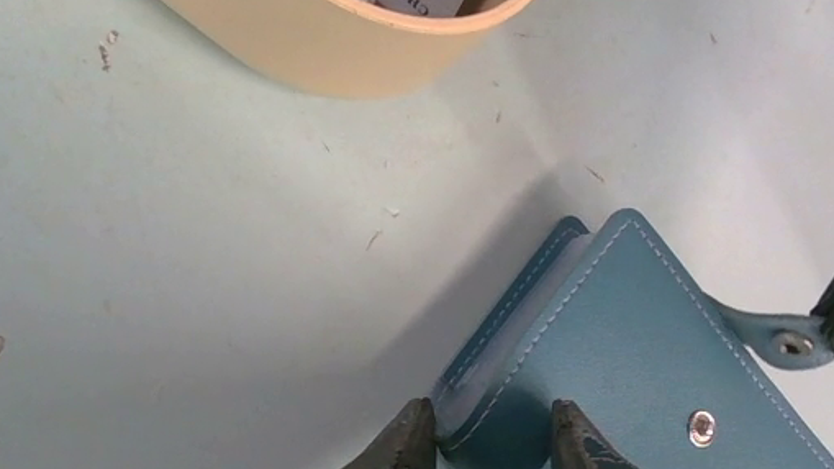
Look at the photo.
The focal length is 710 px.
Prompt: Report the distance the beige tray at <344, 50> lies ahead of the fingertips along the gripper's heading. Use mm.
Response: 37

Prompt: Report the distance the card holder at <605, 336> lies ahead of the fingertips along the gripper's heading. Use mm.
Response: 19

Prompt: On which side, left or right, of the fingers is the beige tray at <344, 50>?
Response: left

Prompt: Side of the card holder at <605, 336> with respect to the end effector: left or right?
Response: right

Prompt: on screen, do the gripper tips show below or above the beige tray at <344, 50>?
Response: below

